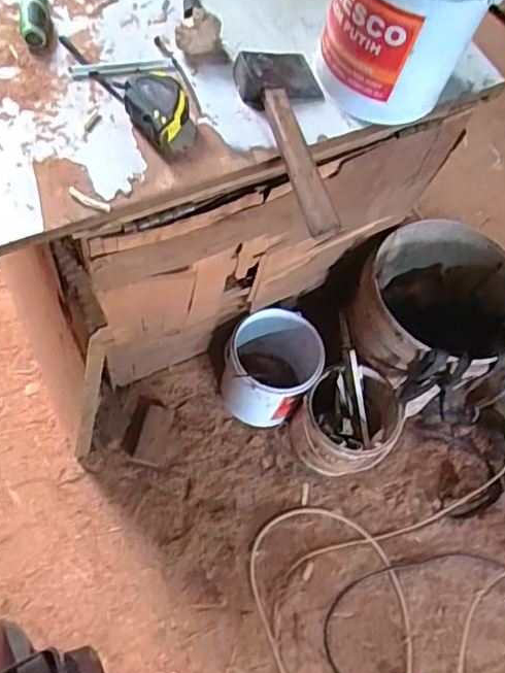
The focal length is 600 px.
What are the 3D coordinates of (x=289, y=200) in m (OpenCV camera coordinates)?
(0.048, -0.181, 0.789)

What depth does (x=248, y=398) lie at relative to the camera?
1154 mm

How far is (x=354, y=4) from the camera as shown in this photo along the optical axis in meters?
0.61

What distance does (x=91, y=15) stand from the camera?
2.419 ft

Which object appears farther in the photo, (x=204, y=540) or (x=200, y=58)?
(x=204, y=540)

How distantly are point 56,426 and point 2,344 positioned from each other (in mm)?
233

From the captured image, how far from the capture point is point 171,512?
121.5 centimetres

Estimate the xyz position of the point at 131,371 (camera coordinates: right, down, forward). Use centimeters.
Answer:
(-24.4, 7.0, 121.6)

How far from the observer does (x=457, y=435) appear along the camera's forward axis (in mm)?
1337

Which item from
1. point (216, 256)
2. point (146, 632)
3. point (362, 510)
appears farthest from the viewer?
point (362, 510)

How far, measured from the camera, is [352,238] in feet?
3.43

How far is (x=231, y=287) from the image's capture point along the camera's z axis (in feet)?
3.51

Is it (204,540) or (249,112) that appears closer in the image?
(249,112)

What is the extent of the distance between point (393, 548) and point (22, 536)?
729 millimetres

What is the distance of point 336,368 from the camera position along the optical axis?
1.15 metres

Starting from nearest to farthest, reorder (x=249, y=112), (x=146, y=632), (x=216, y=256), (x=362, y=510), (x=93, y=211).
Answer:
(x=93, y=211)
(x=249, y=112)
(x=216, y=256)
(x=146, y=632)
(x=362, y=510)

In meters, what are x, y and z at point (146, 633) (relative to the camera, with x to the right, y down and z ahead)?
(-0.194, 0.543, 1.138)

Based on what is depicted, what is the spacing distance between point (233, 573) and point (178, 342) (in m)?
0.46

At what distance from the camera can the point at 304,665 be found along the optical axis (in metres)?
1.13

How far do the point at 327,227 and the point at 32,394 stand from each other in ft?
2.93

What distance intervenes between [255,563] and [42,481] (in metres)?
0.45

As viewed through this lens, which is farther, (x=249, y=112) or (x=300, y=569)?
(x=300, y=569)

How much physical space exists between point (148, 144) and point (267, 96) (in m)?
0.15
